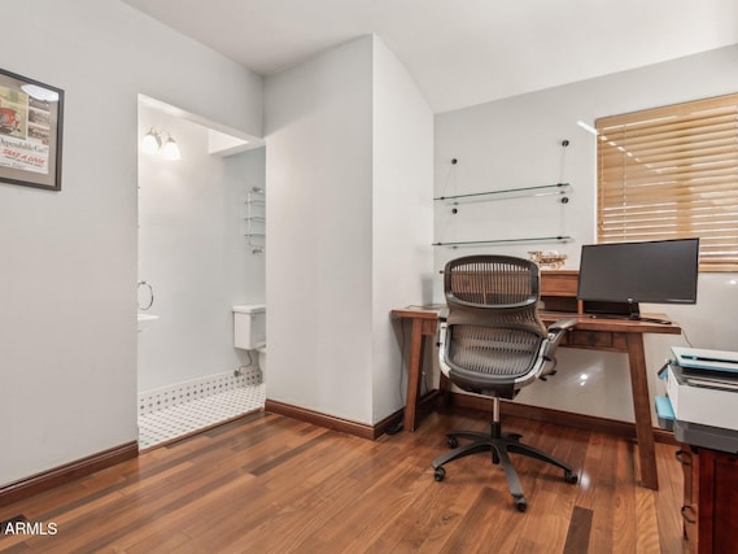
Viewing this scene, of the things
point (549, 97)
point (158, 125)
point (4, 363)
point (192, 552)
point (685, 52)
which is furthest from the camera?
point (158, 125)

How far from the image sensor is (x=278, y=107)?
298cm

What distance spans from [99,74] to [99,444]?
6.50 ft

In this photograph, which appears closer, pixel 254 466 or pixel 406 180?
pixel 254 466

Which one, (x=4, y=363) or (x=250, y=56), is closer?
(x=4, y=363)

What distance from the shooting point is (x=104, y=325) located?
6.98 ft

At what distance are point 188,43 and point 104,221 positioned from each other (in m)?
1.31

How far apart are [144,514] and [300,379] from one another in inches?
49.5

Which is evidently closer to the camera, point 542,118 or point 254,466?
point 254,466

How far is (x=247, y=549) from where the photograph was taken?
1.48 meters

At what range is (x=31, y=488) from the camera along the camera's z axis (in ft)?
6.08

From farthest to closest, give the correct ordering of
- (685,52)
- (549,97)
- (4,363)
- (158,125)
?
(158,125) → (549,97) → (685,52) → (4,363)

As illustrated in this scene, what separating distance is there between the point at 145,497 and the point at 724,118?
149 inches

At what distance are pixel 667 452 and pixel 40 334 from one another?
3.48m

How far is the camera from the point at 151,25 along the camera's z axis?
233 cm

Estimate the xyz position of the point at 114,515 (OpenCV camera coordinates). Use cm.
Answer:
(-110, 103, 169)

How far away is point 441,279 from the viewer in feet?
10.5

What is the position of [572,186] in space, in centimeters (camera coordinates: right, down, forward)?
(145, -64, 269)

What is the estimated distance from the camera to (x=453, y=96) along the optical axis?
3.02 metres

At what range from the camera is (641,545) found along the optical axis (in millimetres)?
1459

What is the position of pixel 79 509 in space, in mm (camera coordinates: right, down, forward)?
(-1286, 1034, 1747)

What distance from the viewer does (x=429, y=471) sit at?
2053 mm

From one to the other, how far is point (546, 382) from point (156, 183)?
11.6ft
